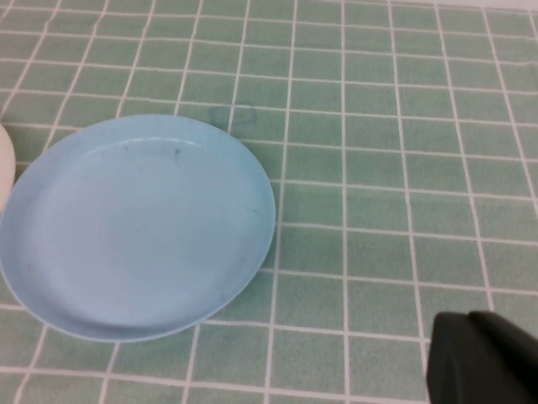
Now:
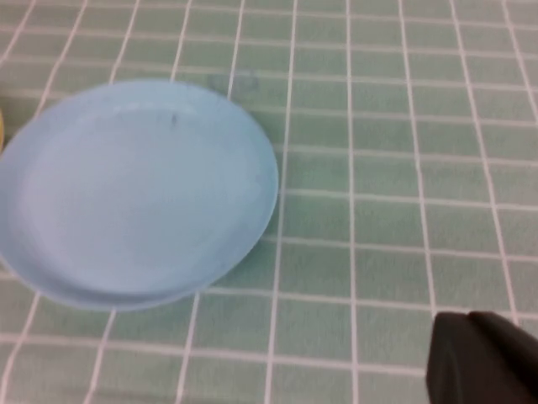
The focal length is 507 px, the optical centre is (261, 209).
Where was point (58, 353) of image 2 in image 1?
[65, 383]
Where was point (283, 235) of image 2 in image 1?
[280, 267]
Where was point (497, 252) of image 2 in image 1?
[482, 284]
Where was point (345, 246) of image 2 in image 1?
[338, 278]
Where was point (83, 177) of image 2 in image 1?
[89, 209]
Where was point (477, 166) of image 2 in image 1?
[464, 200]
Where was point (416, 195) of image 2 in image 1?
[406, 228]
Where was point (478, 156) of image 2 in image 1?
[465, 190]
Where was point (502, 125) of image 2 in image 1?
[488, 160]
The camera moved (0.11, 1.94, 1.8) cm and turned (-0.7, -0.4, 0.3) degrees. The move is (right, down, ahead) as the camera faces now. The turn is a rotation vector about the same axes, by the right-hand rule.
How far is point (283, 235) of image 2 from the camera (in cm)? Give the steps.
In image 1: (280, 267)
Lens distortion: small
Corrected for the turn = (280, 267) rotated by (0.7, 0.4, -0.3) degrees = (284, 261)
Shift in y = 261 − 235 = 26 px
Pixels from centre = 261 − 209 = 52 px
Depth = (focal length × move down − pixels from centre × move ahead) / shift = (507 × 1.94 − 52 × 1.8) / 26 = (983.58 − 93.6) / 26 = 889.98 / 26 = 34.2 cm
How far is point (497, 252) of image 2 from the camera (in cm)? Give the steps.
In image 1: (482, 284)
Lens distortion: small
Corrected for the turn = (482, 284) rotated by (0.7, 0.4, -0.3) degrees = (486, 277)
Shift in y = 277 − 252 = 25 px
Pixels from centre = 277 − 209 = 68 px
Depth = (focal length × move down − pixels from centre × move ahead) / shift = (507 × 1.94 − 68 × 1.8) / 25 = (983.58 − 122.4) / 25 = 861.18 / 25 = 34.4 cm
